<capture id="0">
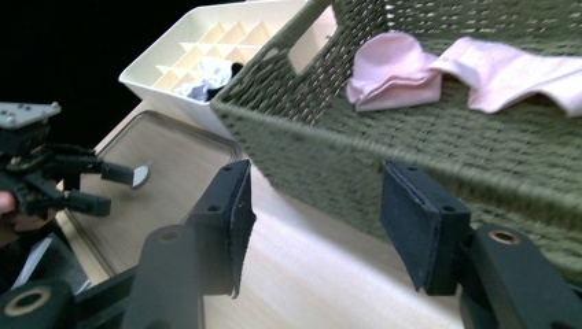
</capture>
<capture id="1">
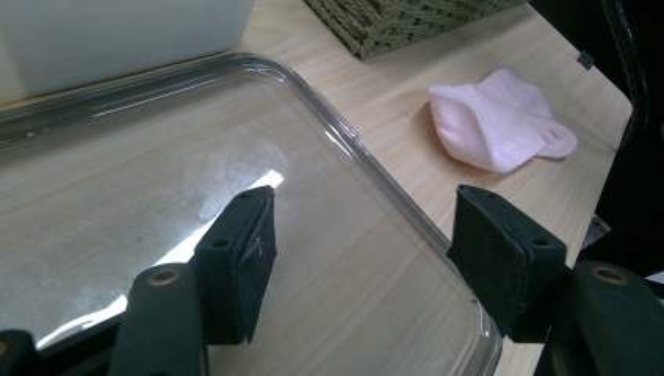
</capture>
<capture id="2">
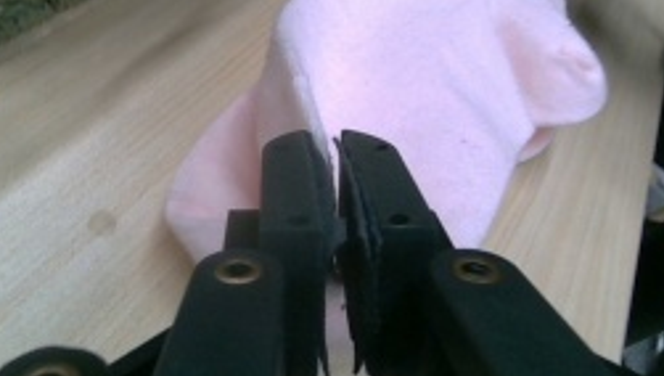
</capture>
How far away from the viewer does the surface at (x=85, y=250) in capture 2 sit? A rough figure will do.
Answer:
5 in.
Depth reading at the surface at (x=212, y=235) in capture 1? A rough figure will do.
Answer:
3 in.
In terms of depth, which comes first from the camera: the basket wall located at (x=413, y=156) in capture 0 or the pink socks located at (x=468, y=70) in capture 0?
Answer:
The basket wall.
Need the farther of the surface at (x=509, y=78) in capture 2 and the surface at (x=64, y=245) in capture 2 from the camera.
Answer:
The surface at (x=509, y=78) in capture 2.
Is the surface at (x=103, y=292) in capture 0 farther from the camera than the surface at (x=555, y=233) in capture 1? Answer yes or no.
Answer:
No.
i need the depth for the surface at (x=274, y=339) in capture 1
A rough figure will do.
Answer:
5 in.
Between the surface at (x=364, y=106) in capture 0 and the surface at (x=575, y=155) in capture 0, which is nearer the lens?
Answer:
The surface at (x=575, y=155) in capture 0.
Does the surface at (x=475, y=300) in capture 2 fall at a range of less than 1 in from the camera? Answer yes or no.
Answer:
No.
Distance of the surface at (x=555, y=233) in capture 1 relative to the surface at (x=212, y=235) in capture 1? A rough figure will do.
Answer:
9 in.
